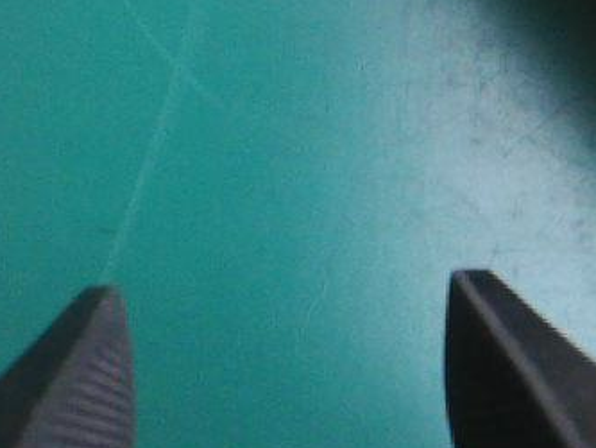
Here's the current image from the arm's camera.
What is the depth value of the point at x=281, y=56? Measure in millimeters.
~313mm

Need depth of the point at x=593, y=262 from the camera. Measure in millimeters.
~289mm

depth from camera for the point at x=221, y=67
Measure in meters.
~0.314m

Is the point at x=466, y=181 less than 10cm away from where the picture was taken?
no

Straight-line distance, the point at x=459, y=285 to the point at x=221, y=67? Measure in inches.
~8.5in

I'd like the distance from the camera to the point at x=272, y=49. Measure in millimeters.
~313mm

